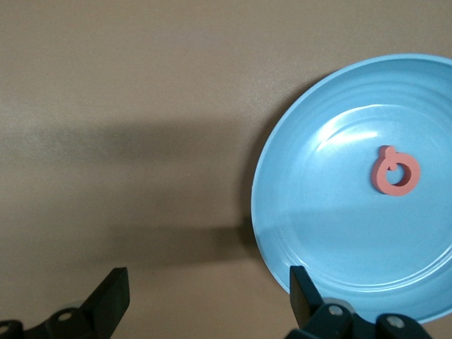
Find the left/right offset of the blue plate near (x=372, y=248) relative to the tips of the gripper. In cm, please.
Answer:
12.7 to the right
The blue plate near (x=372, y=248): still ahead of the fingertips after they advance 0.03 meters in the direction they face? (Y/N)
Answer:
Y
